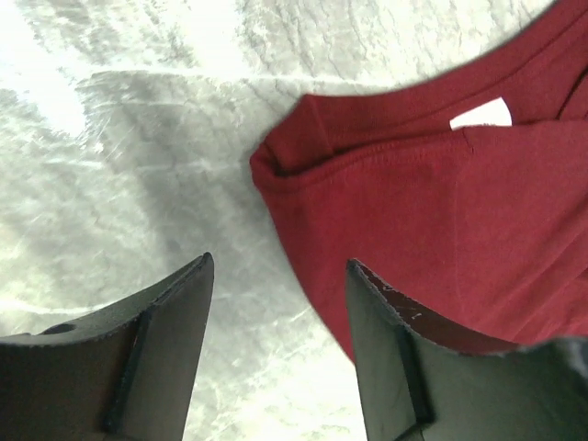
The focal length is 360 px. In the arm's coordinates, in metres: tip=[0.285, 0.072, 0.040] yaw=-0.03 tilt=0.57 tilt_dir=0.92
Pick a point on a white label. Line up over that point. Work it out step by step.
White label: at (491, 114)
Spot straight below the gripper: (258, 233)
Error right in the picture ≈ 0.125 m
Error up in the picture ≈ 0.054 m
Picture right, in the arm's axes = (cos(yaw), sin(yaw)) = (cos(-0.03), sin(-0.03)) = (1.000, -0.030)
Picture up, in the arm's axes = (-sin(yaw), cos(yaw)) = (0.030, 1.000)
Move = error right · picture right + error up · picture up = 0.125 · (1.000, -0.030) + 0.054 · (0.030, 1.000) = (0.127, 0.050) m
Goal = tip + move = (0.285, 0.072) + (0.127, 0.050) = (0.412, 0.122) m
Distance to move = √(0.127² + 0.050²) = 0.136 m
Lined up before the move (within 0.02 m)? 0.136 ≥ 0.02, so no
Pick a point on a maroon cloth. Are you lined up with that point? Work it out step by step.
Maroon cloth: at (469, 216)
Spot straight below the gripper: (258, 233)
Error right in the picture ≈ 0.122 m
Error up in the picture ≈ -0.003 m
Picture right, in the arm's axes = (cos(yaw), sin(yaw)) = (cos(-0.03), sin(-0.03)) = (1.000, -0.030)
Picture up, in the arm's axes = (-sin(yaw), cos(yaw)) = (0.030, 1.000)
Move = error right · picture right + error up · picture up = 0.122 · (1.000, -0.030) + (-0.003) · (0.030, 1.000) = (0.122, -0.007) m
Goal = tip + move = (0.285, 0.072) + (0.122, -0.007) = (0.407, 0.065) m
Distance to move = √(0.122² + (-0.007)²) = 0.122 m
Lined up (within 0.02 m)? 0.122 ≥ 0.02, so no
